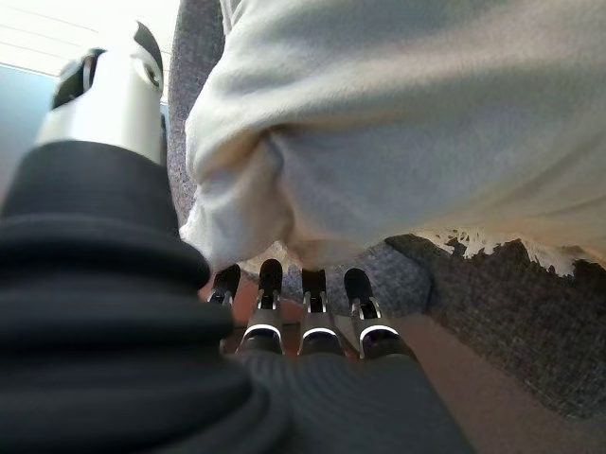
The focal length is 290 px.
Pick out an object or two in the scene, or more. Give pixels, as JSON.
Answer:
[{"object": "cushion", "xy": [398, 142]}]

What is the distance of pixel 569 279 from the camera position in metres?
0.28

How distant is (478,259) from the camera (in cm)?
35.6
